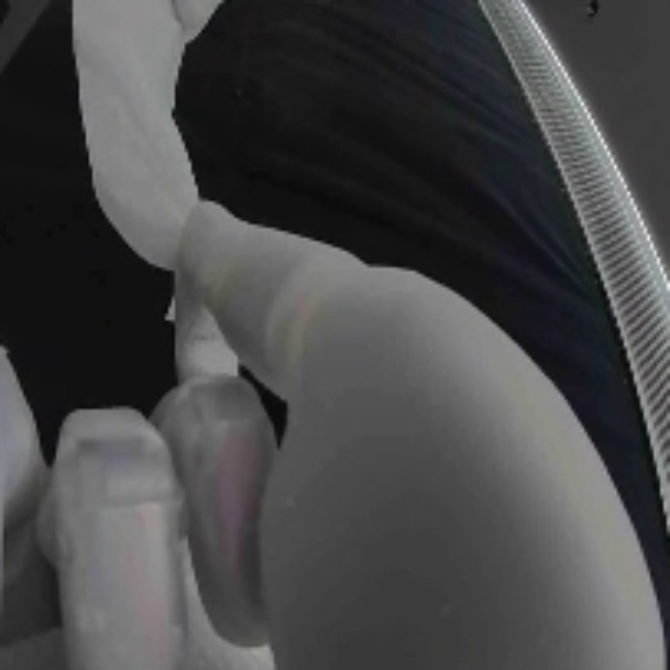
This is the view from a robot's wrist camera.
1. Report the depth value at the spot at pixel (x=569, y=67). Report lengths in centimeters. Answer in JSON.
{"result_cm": 166.1}
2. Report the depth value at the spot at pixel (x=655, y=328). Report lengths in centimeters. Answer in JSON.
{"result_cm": 125.1}
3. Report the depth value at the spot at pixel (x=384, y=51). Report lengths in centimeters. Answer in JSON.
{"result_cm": 143.3}
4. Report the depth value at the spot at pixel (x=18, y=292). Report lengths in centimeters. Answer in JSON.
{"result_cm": 58.7}
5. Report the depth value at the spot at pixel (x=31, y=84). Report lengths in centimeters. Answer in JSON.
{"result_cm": 75.8}
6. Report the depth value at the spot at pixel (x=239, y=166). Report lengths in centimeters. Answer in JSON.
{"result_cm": 91.1}
